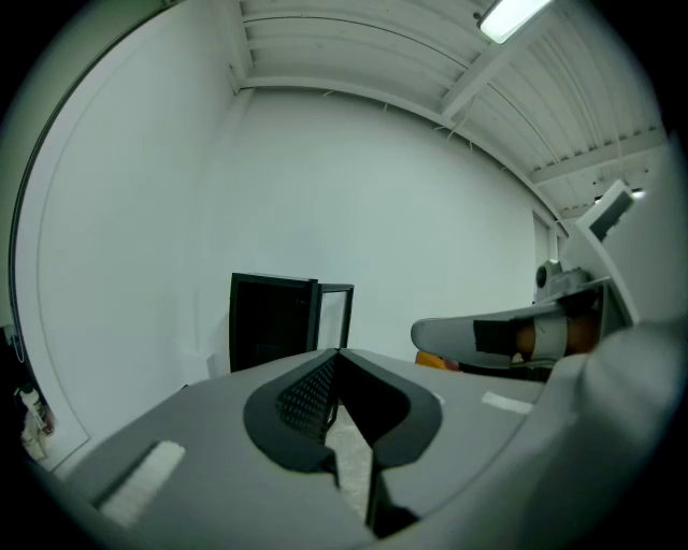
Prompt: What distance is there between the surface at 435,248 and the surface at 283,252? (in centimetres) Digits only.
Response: 117.3

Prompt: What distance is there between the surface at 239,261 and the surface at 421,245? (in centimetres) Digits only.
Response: 134.3

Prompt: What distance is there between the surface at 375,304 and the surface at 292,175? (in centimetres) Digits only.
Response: 110.8

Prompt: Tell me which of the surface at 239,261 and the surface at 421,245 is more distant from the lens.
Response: surface at 421,245

